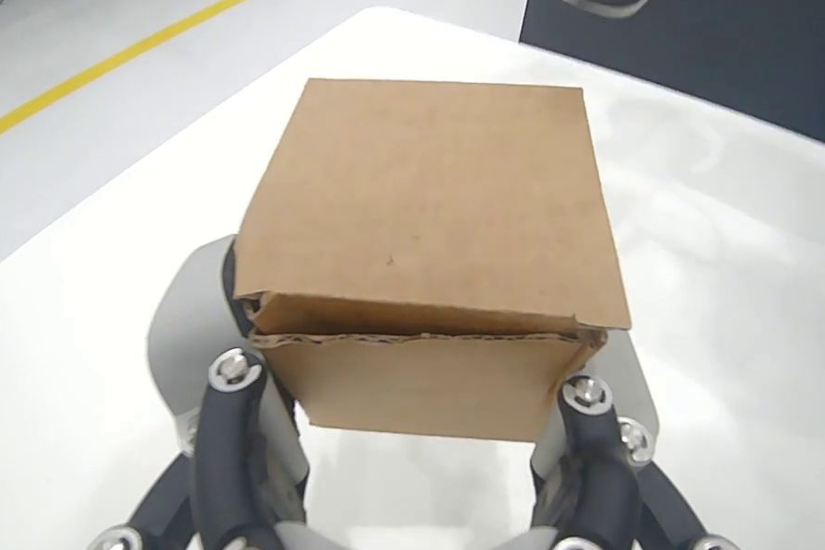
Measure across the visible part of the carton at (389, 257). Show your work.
Real size ≈ 8.1 cm
Opposite edges: (234, 252), (620, 266)
Apparent size = √((620 - 234)² + (266 - 252)²) = 386 px
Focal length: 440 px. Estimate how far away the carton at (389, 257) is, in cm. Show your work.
Distance from the camera = focal length · real size / apparent size = 440 · 8.1 / 386 = 9.2 cm
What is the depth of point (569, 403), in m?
0.09
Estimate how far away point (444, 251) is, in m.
0.09
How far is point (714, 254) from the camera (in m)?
0.33
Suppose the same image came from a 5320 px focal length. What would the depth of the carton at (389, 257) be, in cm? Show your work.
Distance from the camera = focal length · real size / apparent size = 5320 · 8.1 / 386 = 111.6 cm
